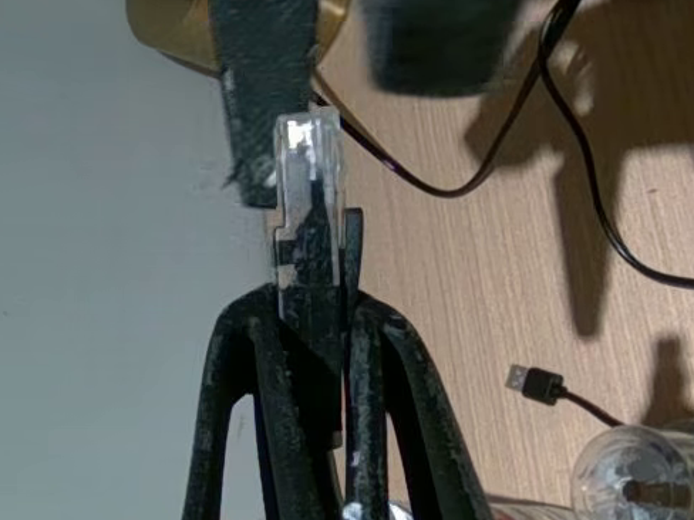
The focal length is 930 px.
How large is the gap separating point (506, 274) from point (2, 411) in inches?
11.38

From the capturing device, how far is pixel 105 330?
56.4 cm

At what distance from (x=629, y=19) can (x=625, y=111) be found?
46 millimetres

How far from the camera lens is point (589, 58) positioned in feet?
1.60

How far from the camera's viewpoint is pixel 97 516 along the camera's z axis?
51.2 cm

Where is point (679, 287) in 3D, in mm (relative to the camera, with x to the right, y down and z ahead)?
(143, 13, 427)

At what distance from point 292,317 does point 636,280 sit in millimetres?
351

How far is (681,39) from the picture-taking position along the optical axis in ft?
1.48

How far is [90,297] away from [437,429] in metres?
0.49

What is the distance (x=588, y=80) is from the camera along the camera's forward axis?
487 millimetres

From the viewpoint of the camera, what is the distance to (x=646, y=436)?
13.38 inches

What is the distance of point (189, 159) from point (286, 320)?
0.56m

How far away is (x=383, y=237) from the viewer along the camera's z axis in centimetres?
58.1

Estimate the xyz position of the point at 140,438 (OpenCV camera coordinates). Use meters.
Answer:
(-0.129, 0.110, 0.551)

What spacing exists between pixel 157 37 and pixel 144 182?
0.327ft

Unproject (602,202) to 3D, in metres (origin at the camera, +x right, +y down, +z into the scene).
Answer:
(0.119, -0.026, 0.465)

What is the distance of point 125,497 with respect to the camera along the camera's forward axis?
529 millimetres

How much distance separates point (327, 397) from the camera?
117 millimetres
